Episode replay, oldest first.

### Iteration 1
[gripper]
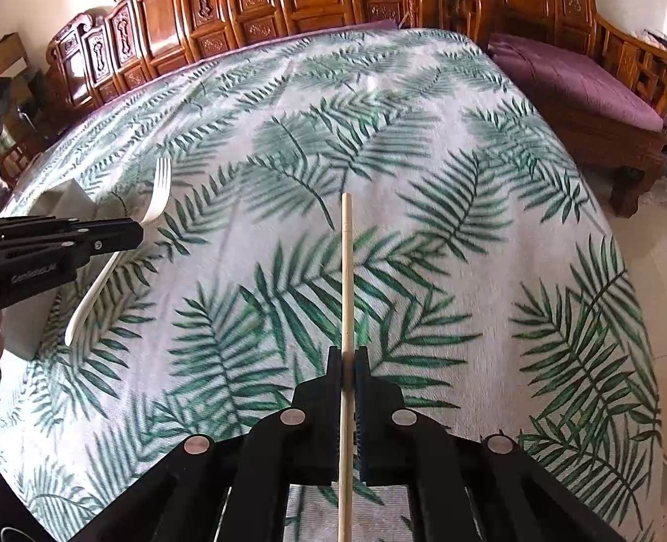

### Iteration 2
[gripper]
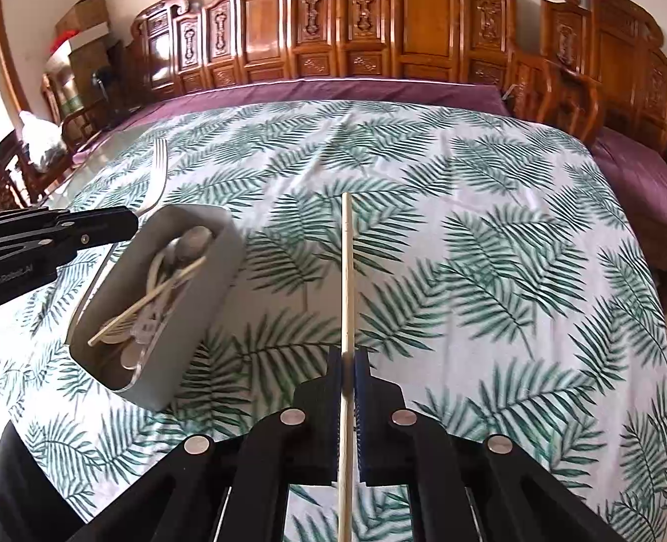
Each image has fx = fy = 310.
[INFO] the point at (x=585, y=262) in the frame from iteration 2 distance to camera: 268 mm
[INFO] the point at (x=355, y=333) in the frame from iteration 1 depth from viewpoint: 161 mm
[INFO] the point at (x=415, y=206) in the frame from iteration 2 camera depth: 348 mm
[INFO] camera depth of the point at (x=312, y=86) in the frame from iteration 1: 338 mm
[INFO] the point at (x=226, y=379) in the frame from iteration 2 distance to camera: 240 mm
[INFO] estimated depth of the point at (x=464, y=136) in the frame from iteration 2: 452 mm
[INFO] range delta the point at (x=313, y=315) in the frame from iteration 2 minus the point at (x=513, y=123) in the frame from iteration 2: -206 mm
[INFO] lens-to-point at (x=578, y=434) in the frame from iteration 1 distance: 105 mm
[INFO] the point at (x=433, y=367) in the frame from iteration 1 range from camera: 143 mm
